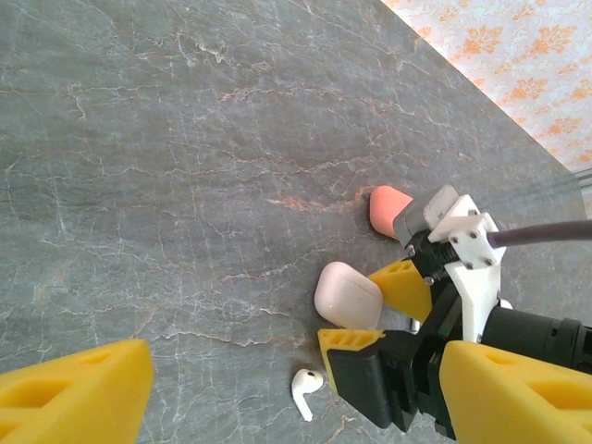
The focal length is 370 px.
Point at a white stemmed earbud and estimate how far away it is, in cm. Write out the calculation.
Location: (307, 390)
Edges: (298, 411), (311, 370)
Size in the image = √((311 - 298)² + (411 - 370)²) = 43 px
Actual size ≈ 2.7 cm
Depth = focal length × actual size / size in the image = 370 × 2.7 / 43 = 23.2 cm
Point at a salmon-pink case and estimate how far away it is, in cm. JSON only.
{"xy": [388, 207], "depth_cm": 31.9}
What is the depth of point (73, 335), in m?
0.178
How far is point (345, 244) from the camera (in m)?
0.304
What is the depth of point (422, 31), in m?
0.507
